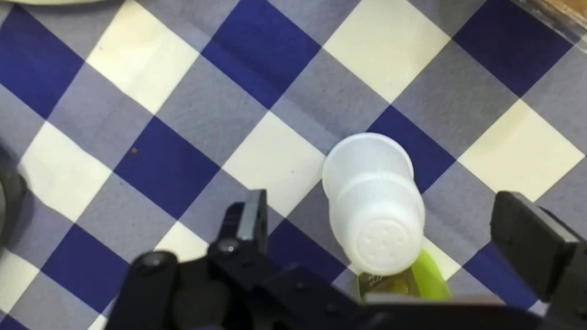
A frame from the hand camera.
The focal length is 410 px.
Can you tell how far the bottle is from the camera, in inches? Not visible? Then just say 'can't see it'. -> Around 5.7 inches.
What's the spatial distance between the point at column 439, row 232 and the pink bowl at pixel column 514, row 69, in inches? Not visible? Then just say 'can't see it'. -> can't see it
What depth does the camera see the point at column 128, row 283 at, in inches? -> It's 4.0 inches away.
